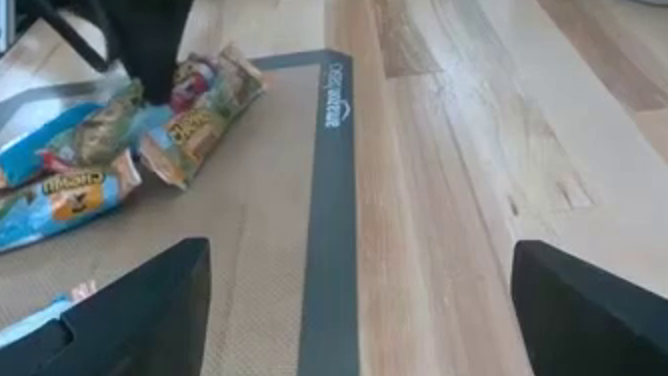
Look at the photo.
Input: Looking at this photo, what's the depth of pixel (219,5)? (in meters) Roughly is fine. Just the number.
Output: 0.64
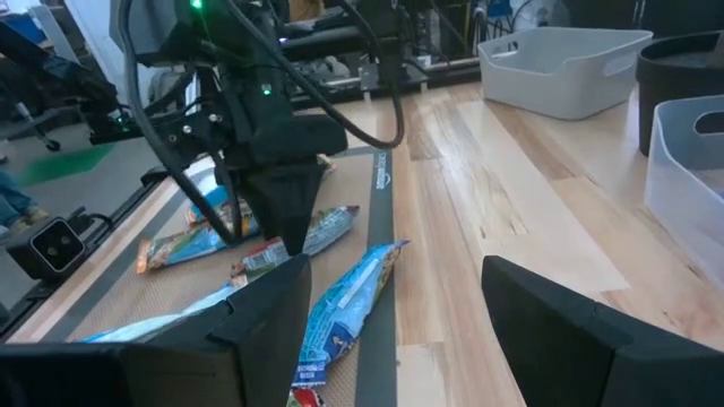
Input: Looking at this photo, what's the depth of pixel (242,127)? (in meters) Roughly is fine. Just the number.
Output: 0.28
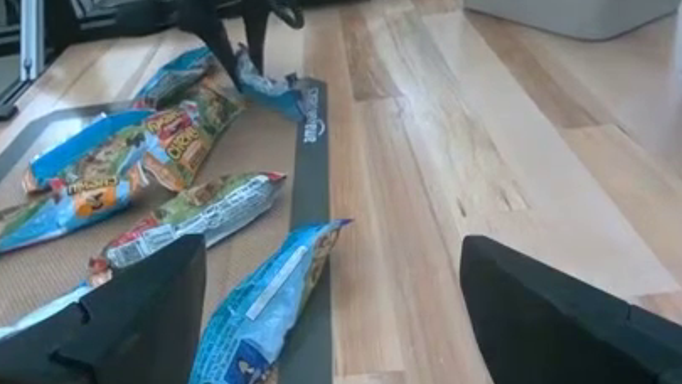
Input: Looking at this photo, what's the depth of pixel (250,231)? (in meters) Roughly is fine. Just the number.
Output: 0.34
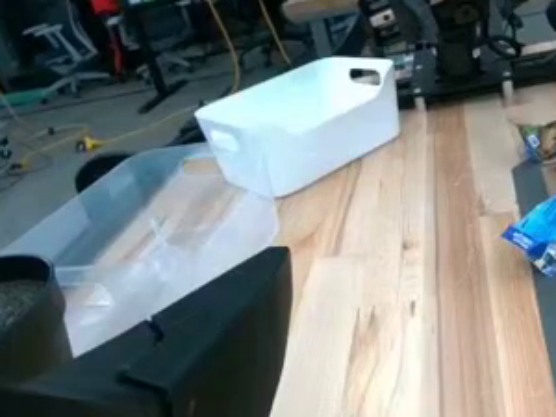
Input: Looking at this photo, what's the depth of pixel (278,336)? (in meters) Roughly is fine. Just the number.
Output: 0.10
